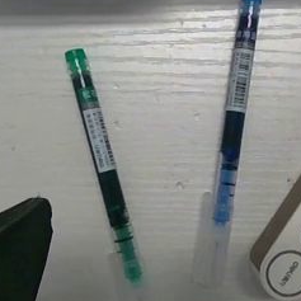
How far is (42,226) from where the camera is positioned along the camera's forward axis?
0.15m

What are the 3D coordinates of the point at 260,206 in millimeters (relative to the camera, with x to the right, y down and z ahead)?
(55, 27, 241)

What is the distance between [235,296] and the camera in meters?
0.24

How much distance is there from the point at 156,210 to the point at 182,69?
69mm

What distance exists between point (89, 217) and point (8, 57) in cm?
8.6

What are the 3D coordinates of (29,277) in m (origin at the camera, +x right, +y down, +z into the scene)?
(-0.032, 0.034, 0.137)

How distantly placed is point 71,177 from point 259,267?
0.10 metres

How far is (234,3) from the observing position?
24.0cm

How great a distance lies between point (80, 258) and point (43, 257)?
9.8cm

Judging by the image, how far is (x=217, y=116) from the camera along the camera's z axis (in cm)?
24.2

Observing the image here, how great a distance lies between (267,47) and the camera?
0.786 feet

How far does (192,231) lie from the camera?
24.3 cm

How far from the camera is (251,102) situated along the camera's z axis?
9.48 inches

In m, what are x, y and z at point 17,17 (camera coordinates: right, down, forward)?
(-0.063, -0.064, 0.246)

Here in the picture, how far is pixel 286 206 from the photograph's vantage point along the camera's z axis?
0.23 metres

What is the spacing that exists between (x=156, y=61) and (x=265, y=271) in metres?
0.11

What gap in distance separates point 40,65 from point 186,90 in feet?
0.23

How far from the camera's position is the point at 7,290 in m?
0.12
